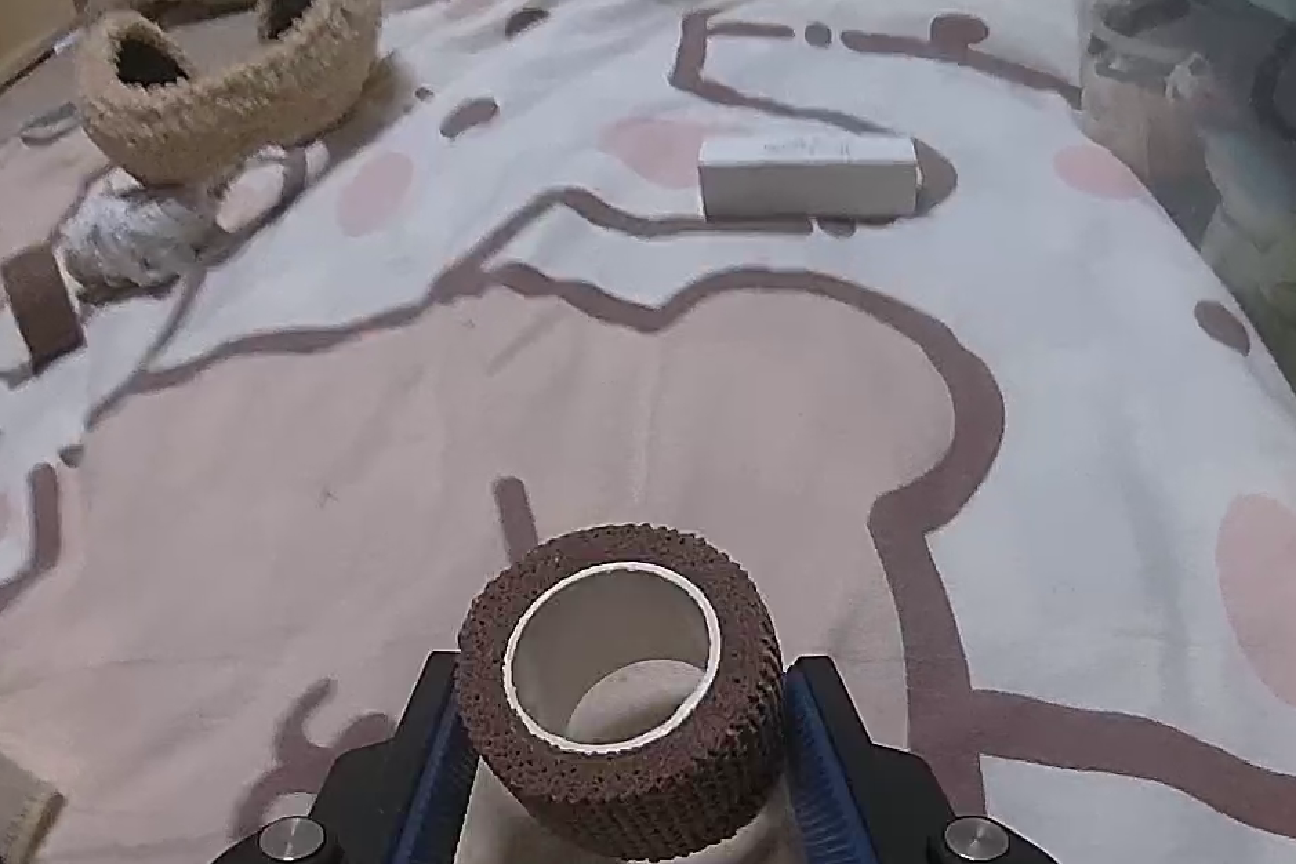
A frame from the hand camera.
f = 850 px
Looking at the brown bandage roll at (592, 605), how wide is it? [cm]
4.0
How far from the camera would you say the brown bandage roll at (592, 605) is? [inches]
4.6
